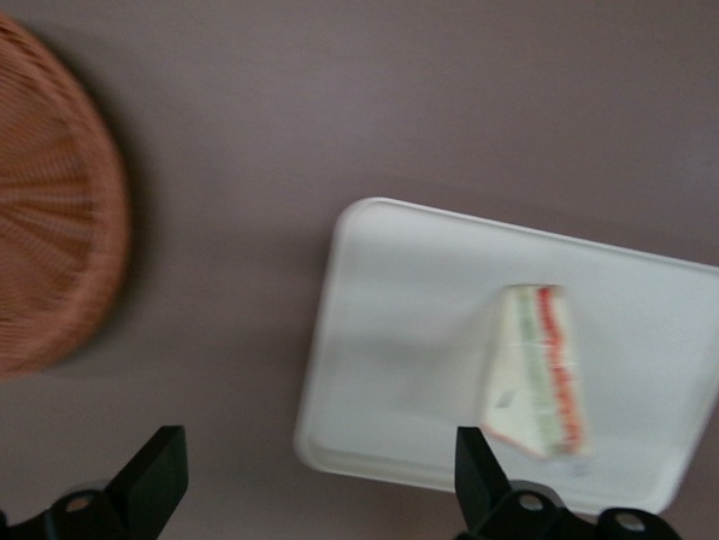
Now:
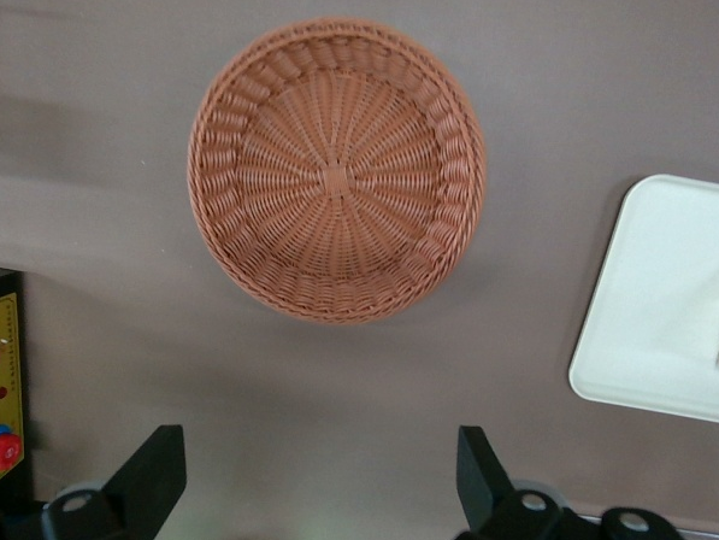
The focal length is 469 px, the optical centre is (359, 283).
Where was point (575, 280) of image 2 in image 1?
[295, 325]
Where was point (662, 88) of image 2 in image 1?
[374, 88]
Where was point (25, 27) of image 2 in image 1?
out of view
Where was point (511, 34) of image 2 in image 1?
[172, 9]
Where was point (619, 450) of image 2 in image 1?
[376, 528]
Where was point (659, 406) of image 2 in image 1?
[416, 477]
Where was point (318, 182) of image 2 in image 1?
out of view
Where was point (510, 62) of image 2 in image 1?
[175, 46]
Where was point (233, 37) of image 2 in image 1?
out of view
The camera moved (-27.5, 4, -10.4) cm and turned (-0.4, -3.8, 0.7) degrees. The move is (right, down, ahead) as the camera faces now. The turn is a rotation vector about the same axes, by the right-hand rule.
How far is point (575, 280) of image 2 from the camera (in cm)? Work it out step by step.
In image 1: (295, 325)
Lens distortion: small
With the camera's turn undone = (295, 325) rotated by (0.4, 3.8, -0.7) degrees = (327, 322)
Shift in x = 327 - 575 = -248 px
Pixels from centre = 327 - 359 = -32 px
Depth = (focal length × move right - pixels from centre × move ahead) / shift = (469 × (-27.5) - (-32) × (-10.4)) / (-248) = (-12897.5 - 332.8) / (-248) = -13230.3 / (-248) = 53.3 cm
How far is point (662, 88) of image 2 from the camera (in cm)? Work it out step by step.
In image 1: (374, 88)
Lens distortion: small
With the camera's turn undone = (374, 88) rotated by (0.4, 3.8, -0.7) degrees = (403, 83)
Shift in x = 403 - 662 = -259 px
Pixels from centre = 403 - 359 = 44 px
Depth = (focal length × move right - pixels from centre × move ahead) / shift = (469 × (-27.5) - 44 × (-10.4)) / (-259) = (-12897.5 - (-457.6)) / (-259) = -12439.9 / (-259) = 48.0 cm
